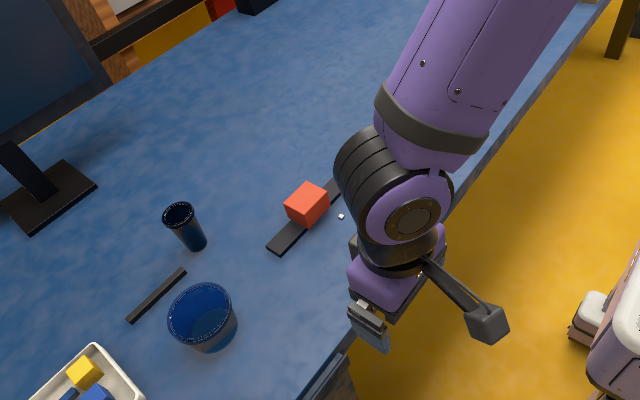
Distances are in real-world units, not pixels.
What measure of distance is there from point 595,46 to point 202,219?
2.425 m

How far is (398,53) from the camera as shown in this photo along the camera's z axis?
3.909ft

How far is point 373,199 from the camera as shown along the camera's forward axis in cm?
29.1

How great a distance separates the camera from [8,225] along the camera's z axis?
1001 millimetres

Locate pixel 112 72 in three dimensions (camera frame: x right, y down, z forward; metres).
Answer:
(-1.083, -0.666, 2.225)

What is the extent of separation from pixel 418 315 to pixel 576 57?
1.755 meters

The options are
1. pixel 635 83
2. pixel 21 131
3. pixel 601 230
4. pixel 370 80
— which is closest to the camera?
pixel 21 131

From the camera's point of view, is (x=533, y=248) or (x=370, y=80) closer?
(x=370, y=80)

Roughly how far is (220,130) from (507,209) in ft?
3.975

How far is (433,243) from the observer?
35.5cm

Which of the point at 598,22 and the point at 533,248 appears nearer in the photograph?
the point at 533,248

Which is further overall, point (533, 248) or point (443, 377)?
point (533, 248)

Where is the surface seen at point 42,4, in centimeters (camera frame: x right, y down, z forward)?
(-55.6, -39.2, 85.4)

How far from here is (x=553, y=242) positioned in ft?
5.217

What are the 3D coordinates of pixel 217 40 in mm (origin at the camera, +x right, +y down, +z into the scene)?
(-347, -541, 1444)

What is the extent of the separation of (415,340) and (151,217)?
96.2cm

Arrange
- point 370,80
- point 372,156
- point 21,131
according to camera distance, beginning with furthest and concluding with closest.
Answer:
point 370,80 > point 21,131 > point 372,156

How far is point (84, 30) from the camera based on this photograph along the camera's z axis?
205.9 cm

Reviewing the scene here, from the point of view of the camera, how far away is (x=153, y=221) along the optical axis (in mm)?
924

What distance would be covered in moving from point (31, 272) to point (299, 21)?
1067 mm

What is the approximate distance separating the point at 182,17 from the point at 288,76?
4.440ft

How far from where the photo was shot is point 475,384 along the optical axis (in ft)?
4.321

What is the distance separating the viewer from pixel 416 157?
27.5 centimetres
